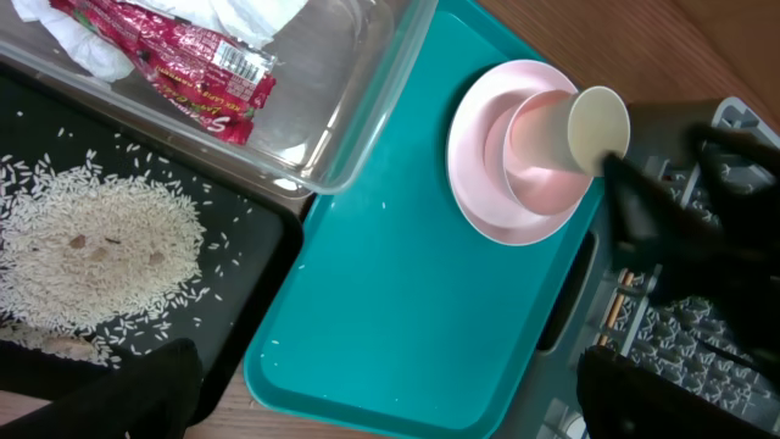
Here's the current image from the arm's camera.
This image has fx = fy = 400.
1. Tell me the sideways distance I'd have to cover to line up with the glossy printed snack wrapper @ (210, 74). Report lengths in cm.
Around 12.5 cm to the left.
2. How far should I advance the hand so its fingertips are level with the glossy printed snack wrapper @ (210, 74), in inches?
Approx. 8.5 in.
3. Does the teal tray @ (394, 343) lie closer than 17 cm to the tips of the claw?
no
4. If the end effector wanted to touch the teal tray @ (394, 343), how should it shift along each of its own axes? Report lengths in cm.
You'd move 0.2 cm to the right, 21.5 cm down and 23.4 cm forward.
